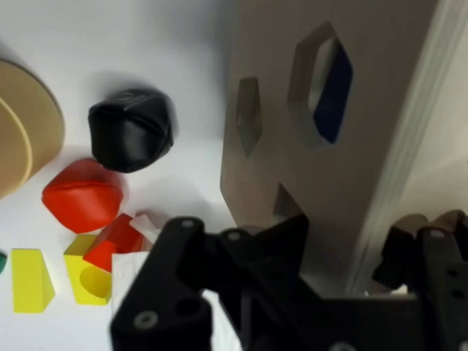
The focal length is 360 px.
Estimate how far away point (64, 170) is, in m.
0.29
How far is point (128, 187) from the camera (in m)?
0.31
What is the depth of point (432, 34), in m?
0.08
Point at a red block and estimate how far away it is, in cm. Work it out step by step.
Pixel: (82, 195)
Edge pixels: (62, 170), (110, 222)
Apparent size = sqrt((110 - 62)^2 + (222 - 170)^2) = 71 px
Physical size: about 5.4 cm
Distance = focal length * physical size / apparent size = 360 * 5.4 / 71 = 27.4 cm
